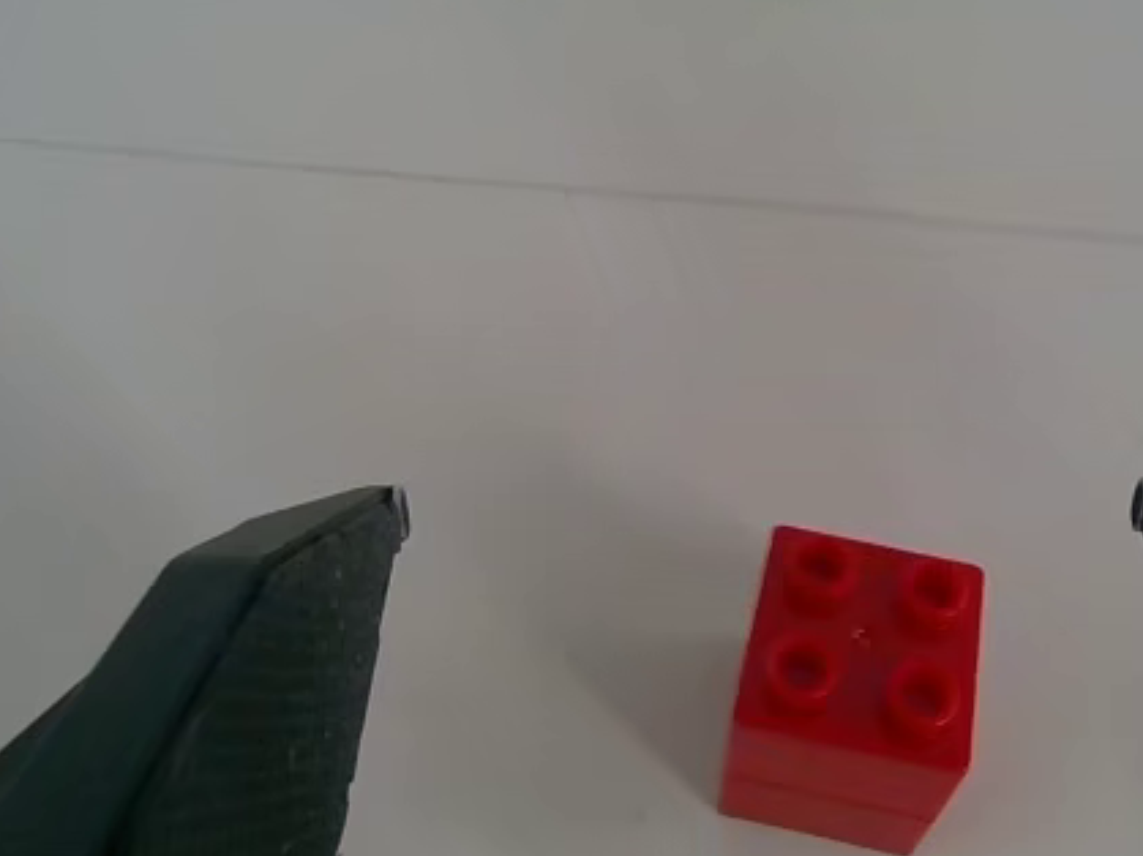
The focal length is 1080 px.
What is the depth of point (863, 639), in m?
0.16
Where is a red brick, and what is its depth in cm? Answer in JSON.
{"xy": [855, 691], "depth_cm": 15.3}
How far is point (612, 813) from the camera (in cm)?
17.2
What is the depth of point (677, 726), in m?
0.18
